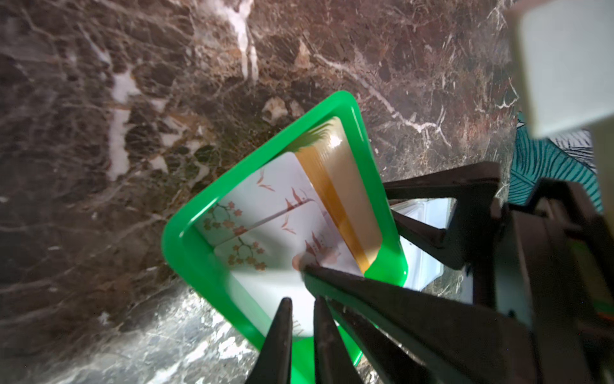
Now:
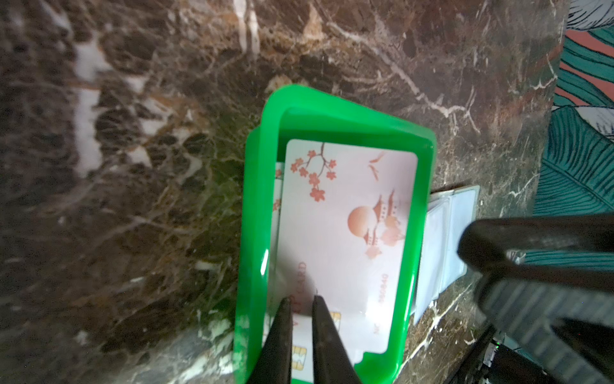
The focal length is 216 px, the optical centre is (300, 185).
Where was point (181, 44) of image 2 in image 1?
[195, 73]
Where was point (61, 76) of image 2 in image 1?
[101, 99]
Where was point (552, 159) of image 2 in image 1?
[520, 171]
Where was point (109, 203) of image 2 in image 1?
[133, 202]
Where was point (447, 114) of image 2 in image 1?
[420, 130]
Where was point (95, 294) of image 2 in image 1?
[117, 280]
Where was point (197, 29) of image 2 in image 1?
[208, 61]
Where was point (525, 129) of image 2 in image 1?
[493, 143]
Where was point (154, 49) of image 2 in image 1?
[174, 78]
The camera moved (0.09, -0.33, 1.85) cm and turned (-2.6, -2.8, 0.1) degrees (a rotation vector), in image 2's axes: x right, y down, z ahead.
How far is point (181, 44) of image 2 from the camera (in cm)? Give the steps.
In image 1: (195, 73)
Lens distortion: small, but non-square pixels can throw off triangulation
Depth ≈ 7.9 cm
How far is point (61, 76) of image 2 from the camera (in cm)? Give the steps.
In image 1: (101, 99)
Lens distortion: small, but non-square pixels can throw off triangulation
Depth ≈ 6.4 cm
